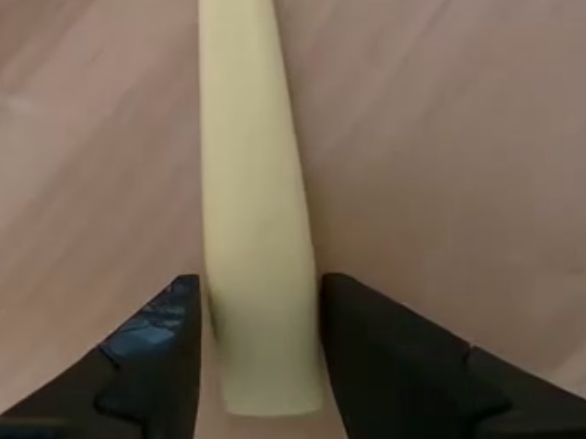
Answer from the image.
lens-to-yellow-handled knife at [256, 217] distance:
10.6 centimetres
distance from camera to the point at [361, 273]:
11.2 centimetres
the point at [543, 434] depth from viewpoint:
5.0 centimetres
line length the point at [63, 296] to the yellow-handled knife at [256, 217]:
4.7 centimetres
